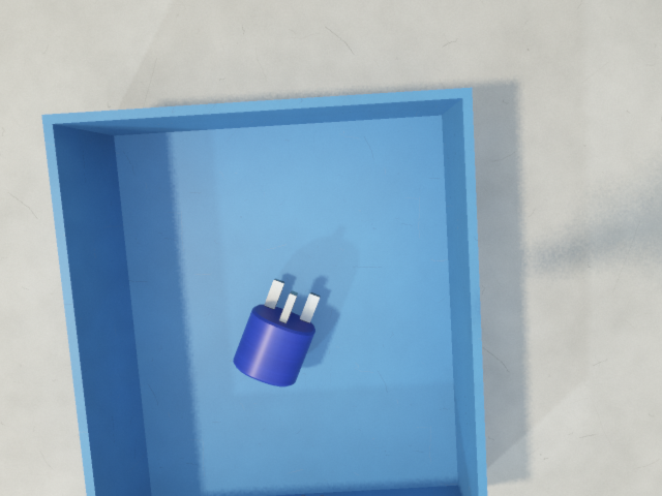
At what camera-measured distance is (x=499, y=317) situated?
34.8 cm

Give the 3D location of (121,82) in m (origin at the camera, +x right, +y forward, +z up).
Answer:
(-0.121, 0.344, 0.096)

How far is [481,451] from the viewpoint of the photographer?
284 mm

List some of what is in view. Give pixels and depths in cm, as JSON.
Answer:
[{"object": "plug", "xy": [276, 339], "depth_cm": 31.3}, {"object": "bin", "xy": [215, 251], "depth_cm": 34.9}]

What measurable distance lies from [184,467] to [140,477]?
0.026 meters

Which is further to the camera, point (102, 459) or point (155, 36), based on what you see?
point (155, 36)

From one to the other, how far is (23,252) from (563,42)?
0.340 metres

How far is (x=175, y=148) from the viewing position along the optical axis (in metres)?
0.343

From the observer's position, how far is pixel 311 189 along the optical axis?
0.342 meters

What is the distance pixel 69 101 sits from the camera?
34.7 cm

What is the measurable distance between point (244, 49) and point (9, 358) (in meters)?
0.235

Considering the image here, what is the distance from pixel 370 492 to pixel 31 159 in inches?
11.20

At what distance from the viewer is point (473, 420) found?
0.948ft

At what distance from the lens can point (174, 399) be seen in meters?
0.360

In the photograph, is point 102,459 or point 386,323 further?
point 386,323

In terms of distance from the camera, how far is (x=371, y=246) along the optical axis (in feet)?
1.129

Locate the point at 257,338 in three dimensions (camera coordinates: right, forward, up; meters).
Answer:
(-0.039, 0.315, -0.049)
